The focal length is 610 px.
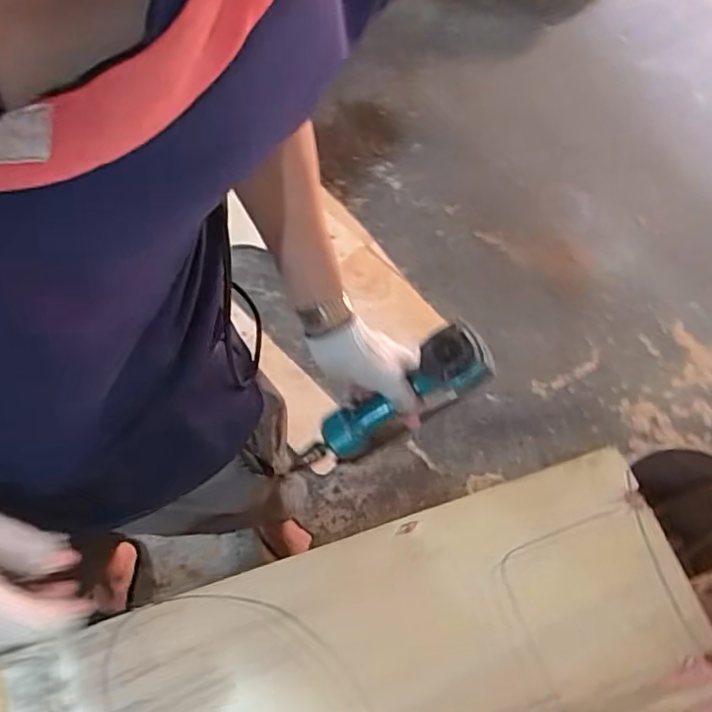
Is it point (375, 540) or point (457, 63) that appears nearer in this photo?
point (375, 540)

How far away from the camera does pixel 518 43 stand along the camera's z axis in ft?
5.833

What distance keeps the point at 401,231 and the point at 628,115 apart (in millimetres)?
786

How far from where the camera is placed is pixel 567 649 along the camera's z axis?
483mm

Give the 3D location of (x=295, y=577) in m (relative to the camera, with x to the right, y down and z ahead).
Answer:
(-0.052, 0.195, 0.515)

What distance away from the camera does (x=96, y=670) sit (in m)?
0.485

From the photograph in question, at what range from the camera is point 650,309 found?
148.7 cm

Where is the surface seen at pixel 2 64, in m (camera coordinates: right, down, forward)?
(-0.110, -0.089, 0.203)

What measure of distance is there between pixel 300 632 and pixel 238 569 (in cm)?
77.4

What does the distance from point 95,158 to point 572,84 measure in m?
1.939

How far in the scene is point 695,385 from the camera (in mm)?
1328

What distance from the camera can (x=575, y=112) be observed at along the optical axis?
182.8cm

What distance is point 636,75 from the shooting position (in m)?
1.832

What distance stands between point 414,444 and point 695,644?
853 mm

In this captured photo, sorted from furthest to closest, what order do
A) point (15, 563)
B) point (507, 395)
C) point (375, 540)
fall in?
point (507, 395) > point (375, 540) > point (15, 563)

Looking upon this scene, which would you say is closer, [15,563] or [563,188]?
[15,563]

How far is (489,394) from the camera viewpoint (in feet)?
4.461

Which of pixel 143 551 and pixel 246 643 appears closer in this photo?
pixel 246 643

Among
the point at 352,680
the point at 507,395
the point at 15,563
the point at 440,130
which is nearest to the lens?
the point at 15,563

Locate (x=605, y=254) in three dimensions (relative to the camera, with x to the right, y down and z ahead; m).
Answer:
(0.649, -0.249, 1.607)

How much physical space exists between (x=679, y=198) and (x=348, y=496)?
1191mm

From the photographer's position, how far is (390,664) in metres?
0.483

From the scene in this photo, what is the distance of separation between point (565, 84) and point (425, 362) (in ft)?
5.141
